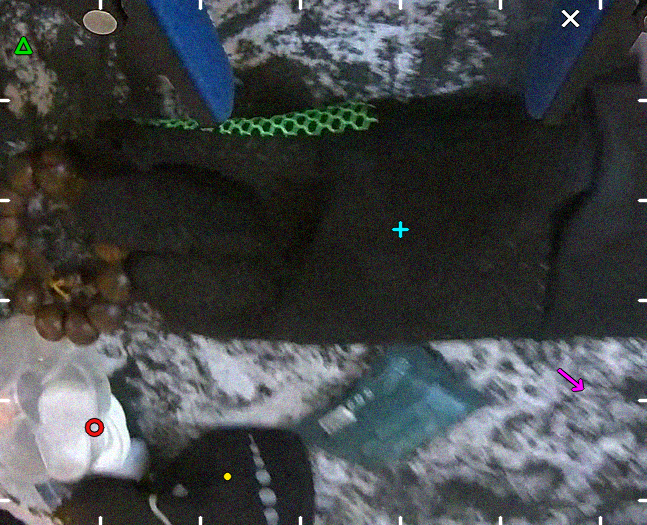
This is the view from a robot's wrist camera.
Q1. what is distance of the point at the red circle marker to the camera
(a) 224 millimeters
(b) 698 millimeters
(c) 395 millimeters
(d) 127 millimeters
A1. a

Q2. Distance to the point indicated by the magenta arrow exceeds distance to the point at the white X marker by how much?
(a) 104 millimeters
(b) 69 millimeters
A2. a

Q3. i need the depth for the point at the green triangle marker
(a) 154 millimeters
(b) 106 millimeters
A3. a

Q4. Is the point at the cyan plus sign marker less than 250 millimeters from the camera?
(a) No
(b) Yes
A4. b

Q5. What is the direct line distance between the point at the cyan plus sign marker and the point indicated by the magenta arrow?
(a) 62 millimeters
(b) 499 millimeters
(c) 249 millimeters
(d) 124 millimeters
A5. d

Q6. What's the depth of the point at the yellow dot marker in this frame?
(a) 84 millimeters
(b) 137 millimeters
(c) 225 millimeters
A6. c

